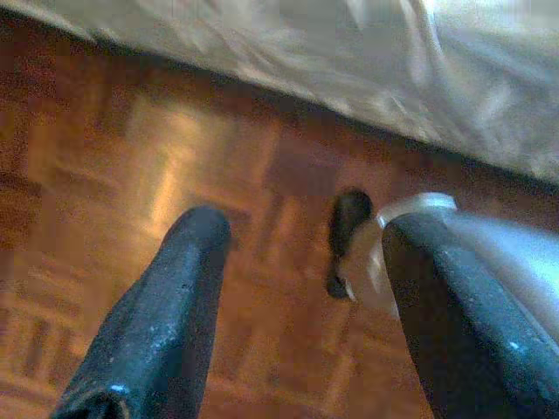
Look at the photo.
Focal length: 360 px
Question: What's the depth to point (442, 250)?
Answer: 74 millimetres

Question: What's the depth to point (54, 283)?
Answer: 672 millimetres

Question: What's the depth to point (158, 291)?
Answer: 62 millimetres

